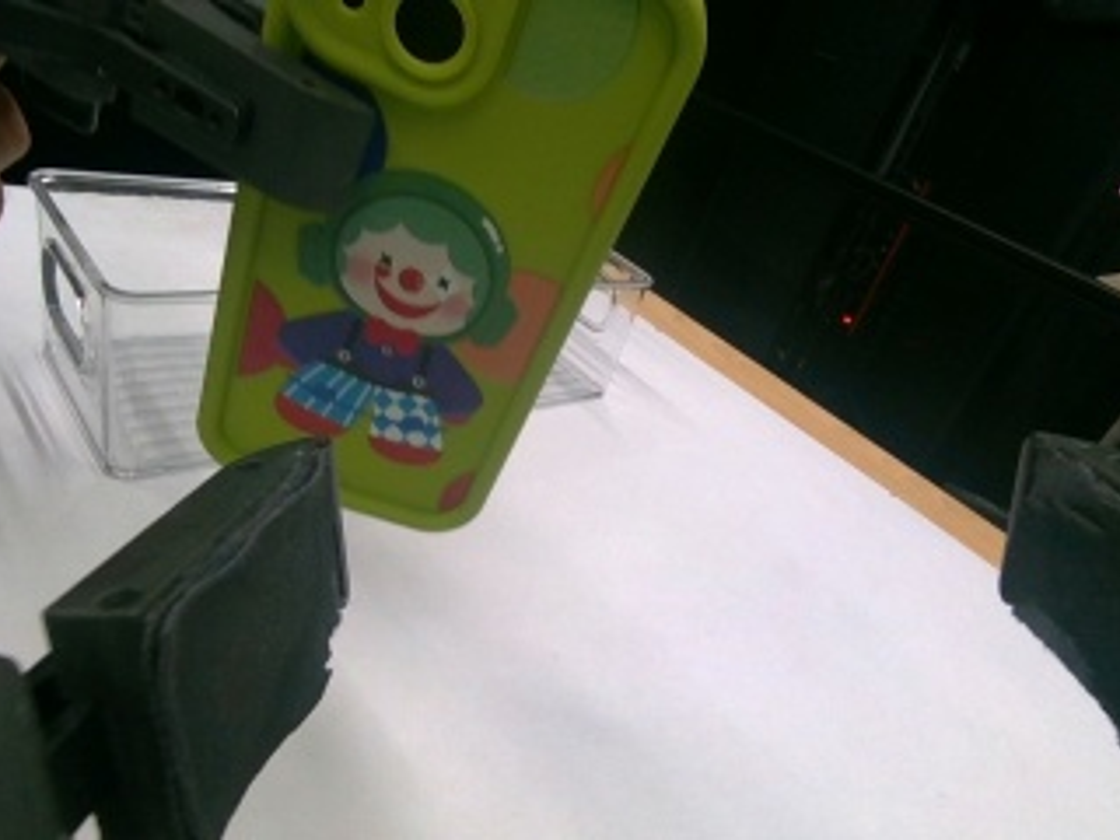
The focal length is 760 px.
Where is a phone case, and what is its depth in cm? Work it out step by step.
Pixel: (400, 302)
Edge pixels: (237, 210), (596, 270)
Span in pixels = √((596 - 237)² + (270 - 210)²) = 364 px
Actual span ≈ 7.6 cm
Depth = focal length × actual span / span in pixels = 760 × 7.6 / 364 = 15.9 cm
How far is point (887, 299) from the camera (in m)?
1.904
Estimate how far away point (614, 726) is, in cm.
24.5
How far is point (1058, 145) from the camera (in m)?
1.446
